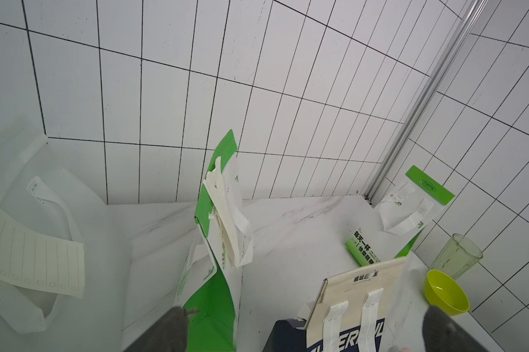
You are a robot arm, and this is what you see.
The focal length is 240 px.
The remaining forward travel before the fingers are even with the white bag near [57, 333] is 7.9cm.
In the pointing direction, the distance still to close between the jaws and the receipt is 10.8cm.
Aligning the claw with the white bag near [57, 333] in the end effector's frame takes 22.8cm left and 13.4cm down.
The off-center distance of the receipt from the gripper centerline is 25.3cm left.
